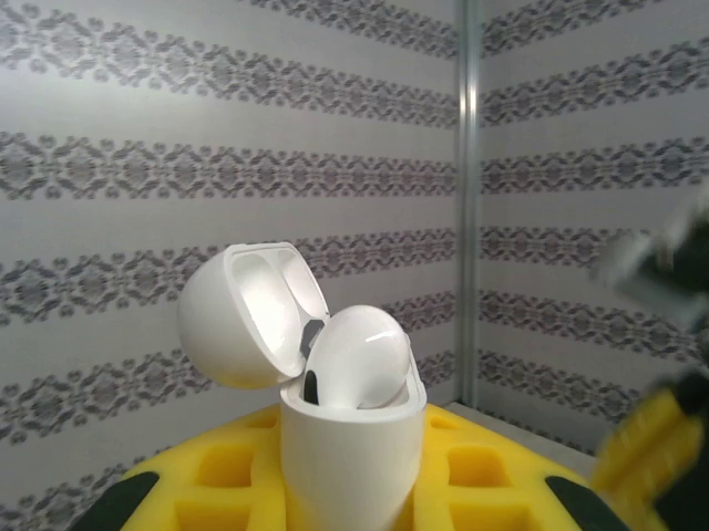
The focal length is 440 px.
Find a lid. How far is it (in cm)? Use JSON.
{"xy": [257, 331], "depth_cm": 6.2}
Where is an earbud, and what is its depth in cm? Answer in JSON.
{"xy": [358, 362], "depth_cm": 6.5}
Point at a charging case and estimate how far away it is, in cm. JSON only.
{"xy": [352, 464], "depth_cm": 5.6}
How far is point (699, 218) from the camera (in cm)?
14.5
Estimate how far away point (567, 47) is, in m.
0.74
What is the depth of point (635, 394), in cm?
71.6
